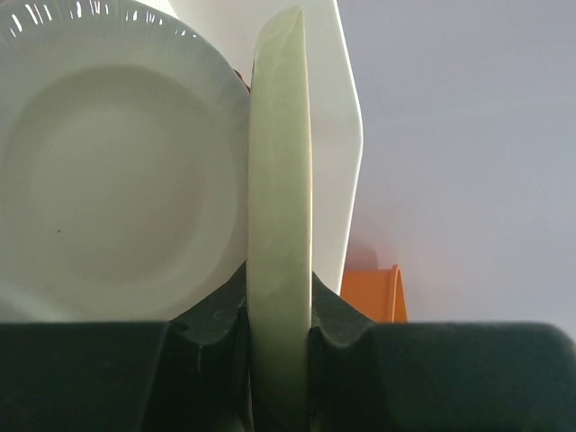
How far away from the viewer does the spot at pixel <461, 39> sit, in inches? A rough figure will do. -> The camera is 15in from the spot at pixel <461, 39>.
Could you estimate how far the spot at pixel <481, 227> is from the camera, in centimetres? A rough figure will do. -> I'd say 58cm.
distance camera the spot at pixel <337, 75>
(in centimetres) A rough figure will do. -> Depth: 34cm.
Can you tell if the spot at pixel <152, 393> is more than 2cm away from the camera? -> yes
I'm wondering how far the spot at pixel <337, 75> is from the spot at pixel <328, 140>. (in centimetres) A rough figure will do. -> The distance is about 7cm.
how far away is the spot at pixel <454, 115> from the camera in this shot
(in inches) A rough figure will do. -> 17in.
